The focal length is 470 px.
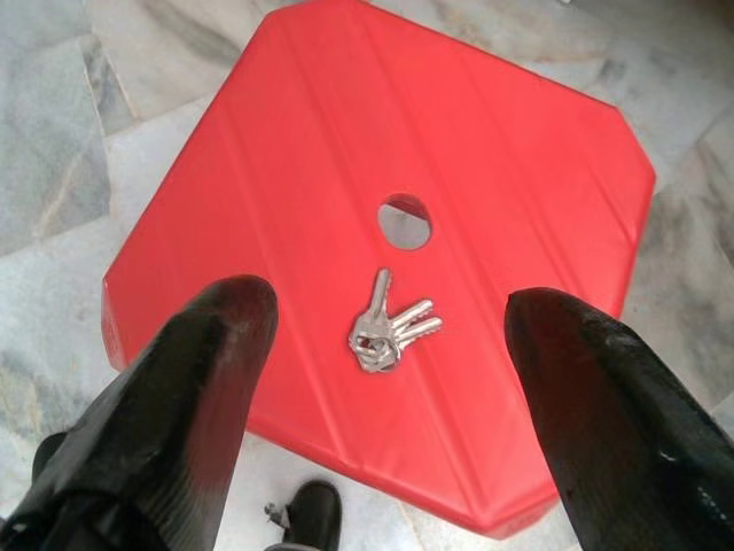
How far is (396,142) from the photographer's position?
27.3 cm

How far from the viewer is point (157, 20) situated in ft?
2.572

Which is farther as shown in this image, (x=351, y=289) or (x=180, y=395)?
(x=351, y=289)

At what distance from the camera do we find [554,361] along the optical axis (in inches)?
3.14

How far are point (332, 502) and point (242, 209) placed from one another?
18.89 inches

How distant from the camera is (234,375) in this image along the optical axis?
0.073 meters

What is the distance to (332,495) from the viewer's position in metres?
0.603

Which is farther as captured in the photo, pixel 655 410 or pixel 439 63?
pixel 439 63

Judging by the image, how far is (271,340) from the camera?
0.100m

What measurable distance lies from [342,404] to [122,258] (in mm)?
142

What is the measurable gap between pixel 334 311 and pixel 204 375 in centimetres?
17.6

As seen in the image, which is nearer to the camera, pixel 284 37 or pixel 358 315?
pixel 358 315

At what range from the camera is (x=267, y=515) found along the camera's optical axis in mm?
594

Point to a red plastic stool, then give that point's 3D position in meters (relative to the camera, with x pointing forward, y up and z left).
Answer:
(343, 148), at (0.269, 0.072, 0.014)

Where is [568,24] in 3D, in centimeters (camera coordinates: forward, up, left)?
(86.7, 46.9, -38.1)

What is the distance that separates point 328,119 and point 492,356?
0.539 ft

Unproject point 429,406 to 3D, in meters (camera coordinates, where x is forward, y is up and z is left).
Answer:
(0.232, -0.068, -0.031)

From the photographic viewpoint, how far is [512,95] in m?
0.288
